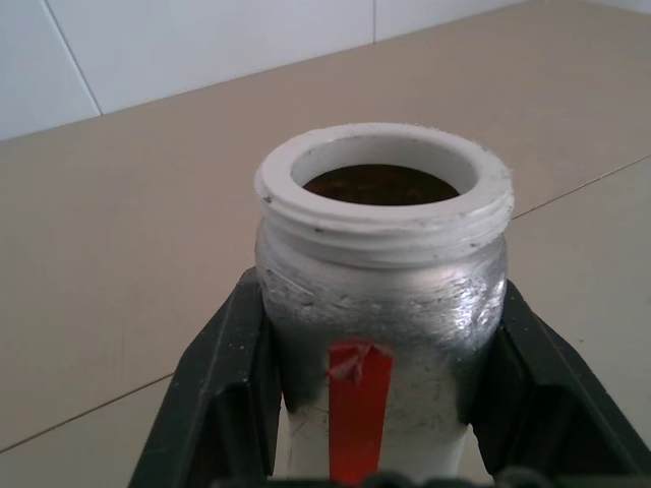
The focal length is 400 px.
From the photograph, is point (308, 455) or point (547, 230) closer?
point (308, 455)

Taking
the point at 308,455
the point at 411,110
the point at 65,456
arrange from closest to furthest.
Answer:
the point at 308,455, the point at 65,456, the point at 411,110

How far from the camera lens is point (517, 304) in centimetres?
7.2

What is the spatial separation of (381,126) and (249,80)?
0.52 metres

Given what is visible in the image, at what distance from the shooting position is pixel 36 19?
0.41 m

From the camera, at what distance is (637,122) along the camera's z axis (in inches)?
15.15

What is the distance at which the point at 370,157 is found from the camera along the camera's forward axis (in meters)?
0.07

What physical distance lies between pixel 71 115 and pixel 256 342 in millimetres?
533

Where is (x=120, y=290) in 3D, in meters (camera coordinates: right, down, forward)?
(-0.140, 0.031, 0.274)

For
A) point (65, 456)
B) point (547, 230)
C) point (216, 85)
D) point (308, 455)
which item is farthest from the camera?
point (216, 85)

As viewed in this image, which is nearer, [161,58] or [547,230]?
[547,230]

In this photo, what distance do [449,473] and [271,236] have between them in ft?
0.20

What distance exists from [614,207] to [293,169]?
32.1 centimetres

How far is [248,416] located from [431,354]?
29mm

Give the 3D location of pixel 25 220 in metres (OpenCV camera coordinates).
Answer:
(-0.260, -0.022, 0.343)

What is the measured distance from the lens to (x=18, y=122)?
1.499 feet

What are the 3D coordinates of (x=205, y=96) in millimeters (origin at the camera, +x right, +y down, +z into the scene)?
(-152, -191, 509)

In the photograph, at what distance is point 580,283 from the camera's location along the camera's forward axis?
9.75 inches

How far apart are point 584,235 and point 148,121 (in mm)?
457

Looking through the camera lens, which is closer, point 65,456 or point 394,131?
point 394,131

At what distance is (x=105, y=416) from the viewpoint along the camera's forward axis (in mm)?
208

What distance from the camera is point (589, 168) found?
13.19 inches

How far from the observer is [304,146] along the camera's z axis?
6.9 centimetres
